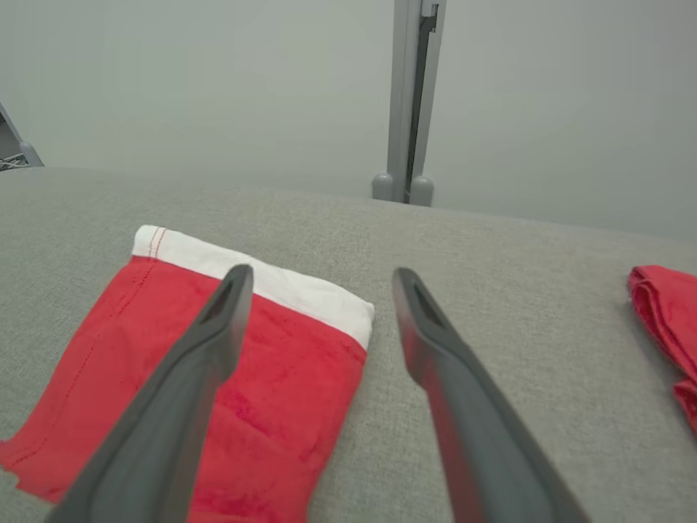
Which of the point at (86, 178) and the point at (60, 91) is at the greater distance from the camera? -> It's the point at (60, 91).
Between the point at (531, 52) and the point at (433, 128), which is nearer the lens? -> It looks like the point at (531, 52) is nearer.
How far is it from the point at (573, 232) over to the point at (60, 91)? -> 1023 millimetres
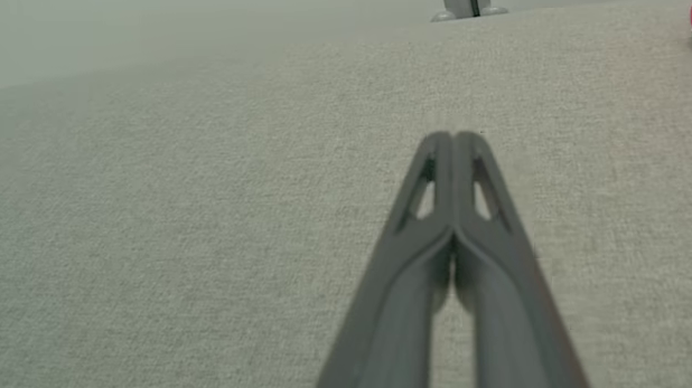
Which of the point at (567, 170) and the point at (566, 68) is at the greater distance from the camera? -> It's the point at (566, 68).
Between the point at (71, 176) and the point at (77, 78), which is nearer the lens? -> It looks like the point at (71, 176) is nearer.
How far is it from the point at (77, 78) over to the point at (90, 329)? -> 375 millimetres
